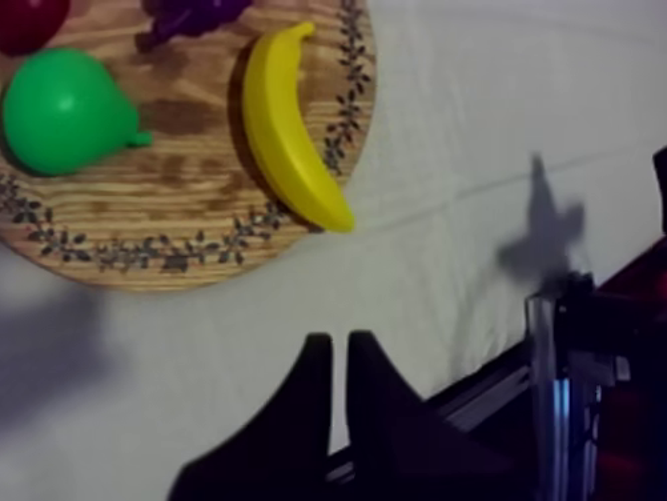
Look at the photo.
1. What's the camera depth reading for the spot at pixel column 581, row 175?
22.5 inches
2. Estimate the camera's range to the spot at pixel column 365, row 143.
16.1 inches
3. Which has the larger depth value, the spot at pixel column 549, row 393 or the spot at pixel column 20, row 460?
the spot at pixel column 549, row 393
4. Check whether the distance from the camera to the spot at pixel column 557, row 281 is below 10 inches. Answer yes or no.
no
